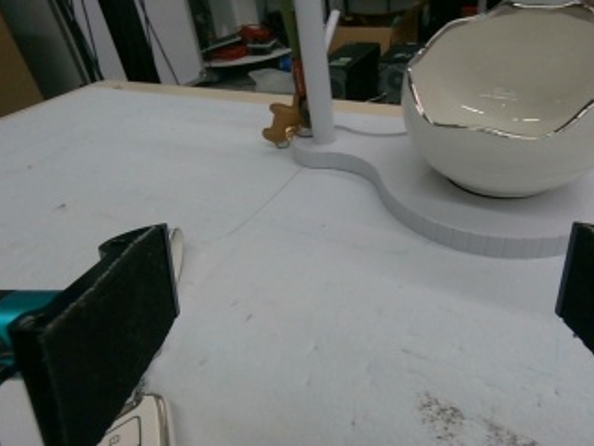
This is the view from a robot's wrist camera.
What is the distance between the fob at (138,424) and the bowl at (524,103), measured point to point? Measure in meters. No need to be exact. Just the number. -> 0.30
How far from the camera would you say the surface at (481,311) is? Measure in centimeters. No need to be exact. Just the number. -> 20
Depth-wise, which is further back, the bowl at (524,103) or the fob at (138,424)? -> bowl
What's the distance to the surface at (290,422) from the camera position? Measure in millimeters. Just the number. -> 171
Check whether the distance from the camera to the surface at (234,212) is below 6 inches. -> No
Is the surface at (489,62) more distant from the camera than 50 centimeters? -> No
